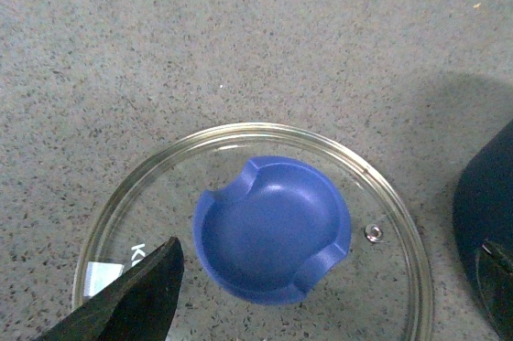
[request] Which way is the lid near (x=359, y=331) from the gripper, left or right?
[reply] Confirmed: right.
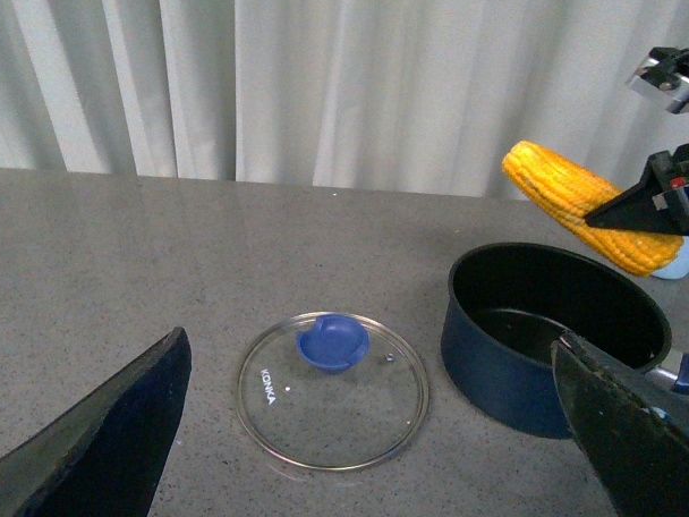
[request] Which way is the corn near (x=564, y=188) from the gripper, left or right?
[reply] Confirmed: right.
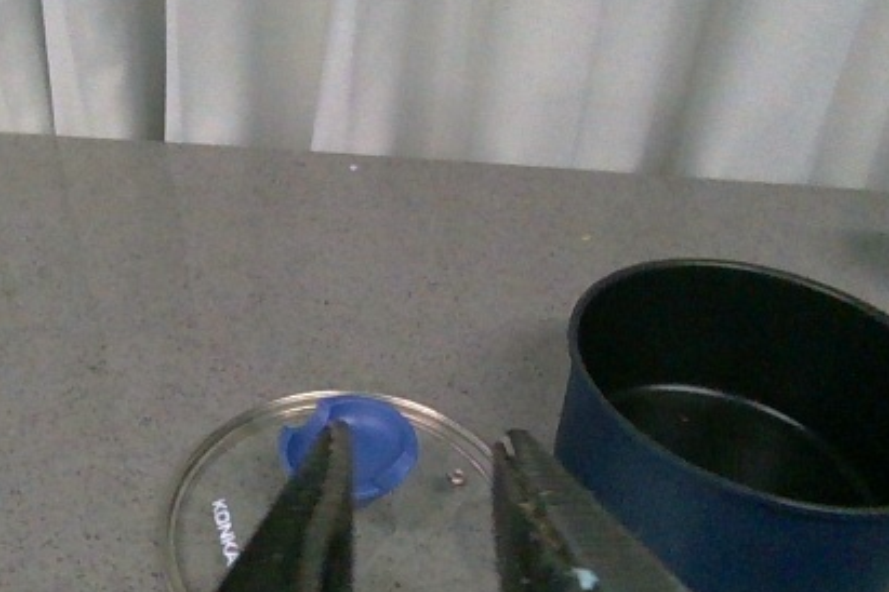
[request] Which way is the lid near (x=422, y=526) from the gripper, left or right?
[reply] Confirmed: right.
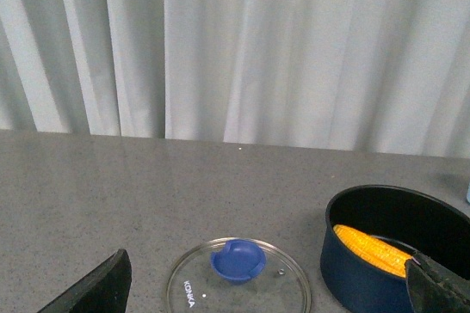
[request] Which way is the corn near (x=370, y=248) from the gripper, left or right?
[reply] Confirmed: right.
